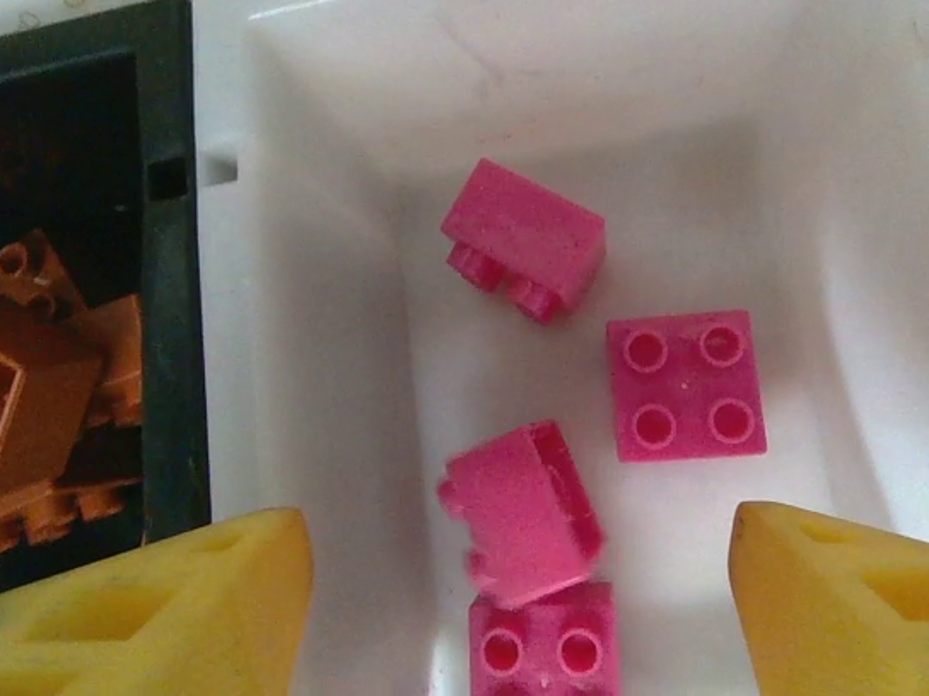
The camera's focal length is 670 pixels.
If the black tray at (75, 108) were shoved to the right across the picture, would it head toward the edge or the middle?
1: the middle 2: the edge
1
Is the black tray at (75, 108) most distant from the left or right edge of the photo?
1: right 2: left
1
